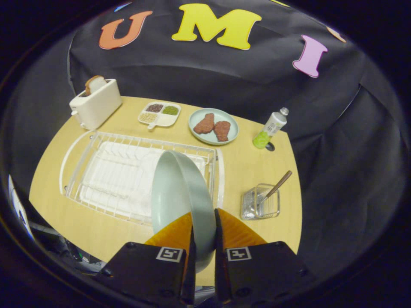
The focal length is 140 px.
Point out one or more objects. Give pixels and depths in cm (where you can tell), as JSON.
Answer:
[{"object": "white toaster", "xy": [96, 105], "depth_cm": 35.9}, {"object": "pale green plate", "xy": [181, 201]}, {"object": "small white divided tray", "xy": [159, 114], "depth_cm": 55.2}, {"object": "spoon", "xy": [278, 186], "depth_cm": 30.5}, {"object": "clear basket", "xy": [260, 203]}, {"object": "tabletop", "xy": [254, 171], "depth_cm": 48.0}]

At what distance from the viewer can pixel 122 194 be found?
327 millimetres

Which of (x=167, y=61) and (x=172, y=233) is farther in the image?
(x=167, y=61)

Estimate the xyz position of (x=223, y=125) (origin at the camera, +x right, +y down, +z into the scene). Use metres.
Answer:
(0.073, -0.135, 0.557)

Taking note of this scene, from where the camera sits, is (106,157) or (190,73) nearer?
(106,157)

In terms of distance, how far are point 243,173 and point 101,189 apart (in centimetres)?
47.6

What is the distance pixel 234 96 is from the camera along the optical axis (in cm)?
63.3

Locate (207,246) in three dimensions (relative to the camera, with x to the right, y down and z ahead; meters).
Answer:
(0.002, 0.083, 0.084)

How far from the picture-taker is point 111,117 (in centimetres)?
50.3

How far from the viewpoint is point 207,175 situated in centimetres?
42.2

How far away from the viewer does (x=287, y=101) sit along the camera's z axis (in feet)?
1.957

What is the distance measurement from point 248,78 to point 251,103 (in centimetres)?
17.4

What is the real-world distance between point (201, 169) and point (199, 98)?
45.9cm

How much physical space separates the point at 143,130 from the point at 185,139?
0.173 meters

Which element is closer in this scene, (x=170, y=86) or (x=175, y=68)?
(x=175, y=68)

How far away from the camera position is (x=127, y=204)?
1.028ft

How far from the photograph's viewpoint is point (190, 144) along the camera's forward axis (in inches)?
19.43

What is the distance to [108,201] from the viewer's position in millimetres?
300
